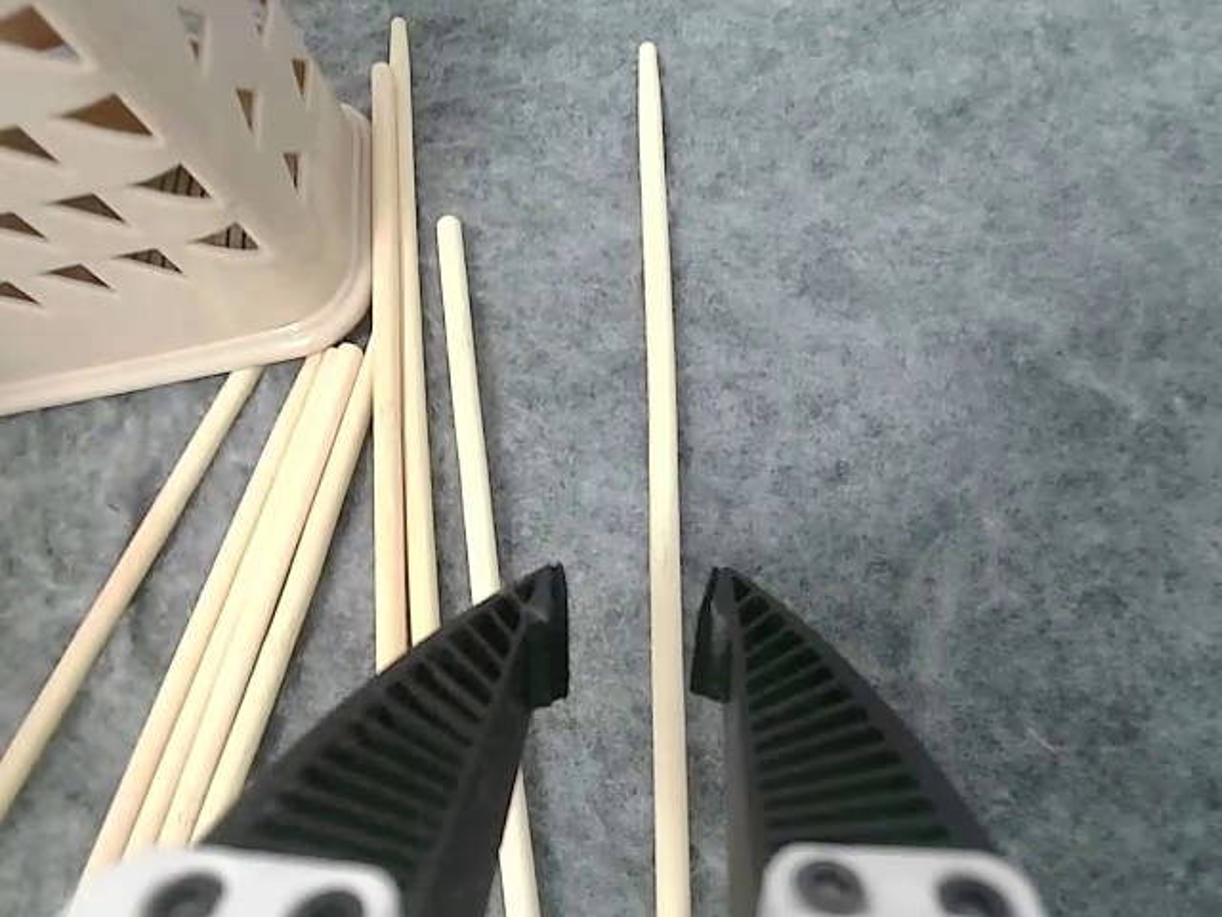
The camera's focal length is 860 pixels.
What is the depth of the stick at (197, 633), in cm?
16.9
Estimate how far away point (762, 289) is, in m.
0.185
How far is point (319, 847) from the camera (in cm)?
7.8
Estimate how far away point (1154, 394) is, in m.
0.162
